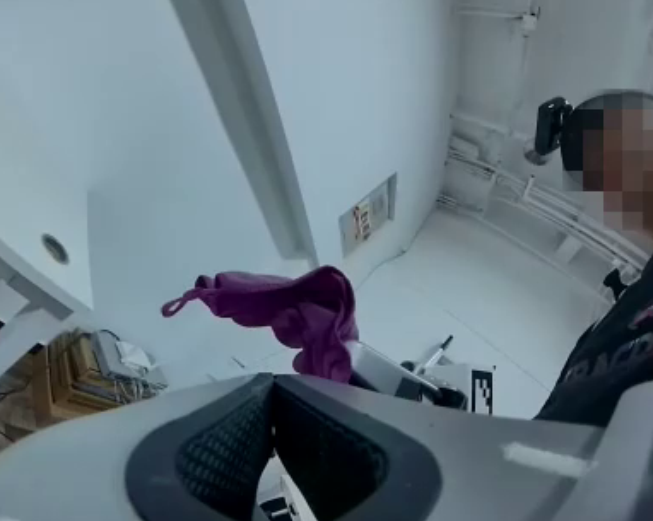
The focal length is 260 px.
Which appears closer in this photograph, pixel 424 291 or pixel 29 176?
pixel 29 176

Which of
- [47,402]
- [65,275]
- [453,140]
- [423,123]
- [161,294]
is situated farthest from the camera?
[453,140]

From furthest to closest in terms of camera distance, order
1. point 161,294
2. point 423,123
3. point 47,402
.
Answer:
point 423,123 → point 161,294 → point 47,402

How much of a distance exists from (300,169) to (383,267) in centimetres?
146.0

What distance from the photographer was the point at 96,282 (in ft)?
2.537

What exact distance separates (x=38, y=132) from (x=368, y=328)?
7.001ft

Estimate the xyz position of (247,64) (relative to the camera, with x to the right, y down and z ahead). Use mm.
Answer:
(-245, -684, 731)

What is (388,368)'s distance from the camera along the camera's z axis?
195 millimetres

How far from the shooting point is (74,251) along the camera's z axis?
34.3 cm

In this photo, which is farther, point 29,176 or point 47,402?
point 47,402

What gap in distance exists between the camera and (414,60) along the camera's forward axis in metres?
1.204

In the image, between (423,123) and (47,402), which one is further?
(423,123)

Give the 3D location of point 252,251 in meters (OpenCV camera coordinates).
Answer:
(-0.386, -0.044, 1.315)

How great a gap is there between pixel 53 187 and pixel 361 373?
71.9 cm

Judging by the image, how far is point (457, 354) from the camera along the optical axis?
1.824 metres

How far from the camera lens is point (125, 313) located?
93.9cm

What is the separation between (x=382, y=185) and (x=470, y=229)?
1.296 meters

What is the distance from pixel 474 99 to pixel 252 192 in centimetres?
179.5

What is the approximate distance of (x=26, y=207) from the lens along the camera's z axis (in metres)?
0.244

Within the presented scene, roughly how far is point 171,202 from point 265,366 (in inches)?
54.16

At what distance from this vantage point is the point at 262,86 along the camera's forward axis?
0.776 metres

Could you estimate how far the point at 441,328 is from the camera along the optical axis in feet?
6.402

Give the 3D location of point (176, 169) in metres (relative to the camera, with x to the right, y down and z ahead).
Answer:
(-0.528, -0.332, 0.798)
